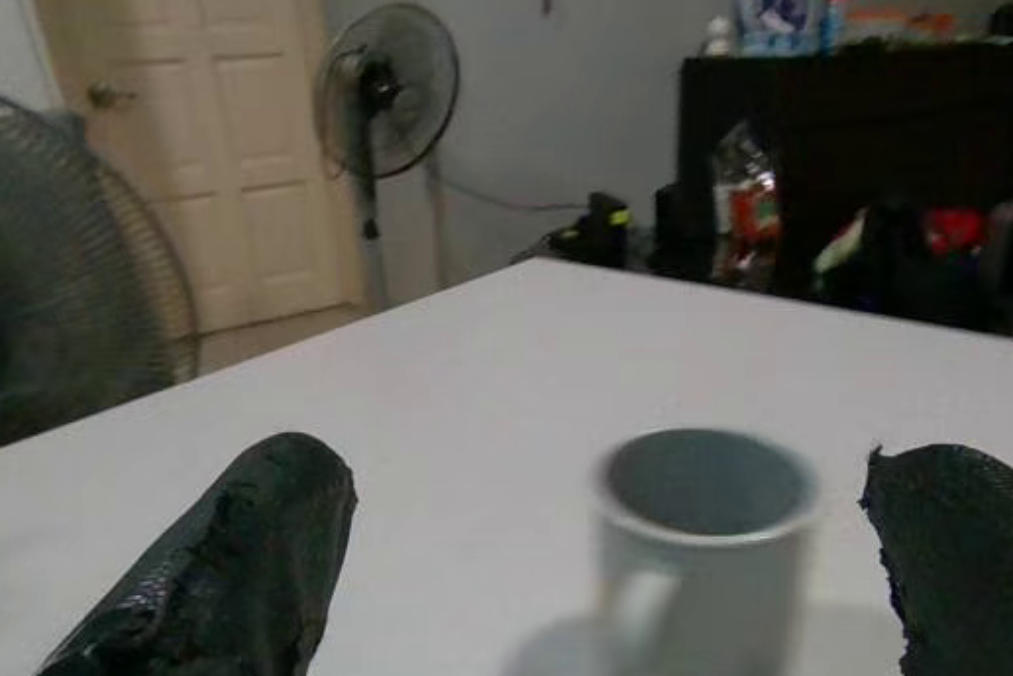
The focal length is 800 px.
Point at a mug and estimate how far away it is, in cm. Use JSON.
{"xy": [695, 561], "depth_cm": 26.2}
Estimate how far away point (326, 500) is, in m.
0.091
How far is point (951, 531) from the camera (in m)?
0.082
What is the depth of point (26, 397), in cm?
73.4
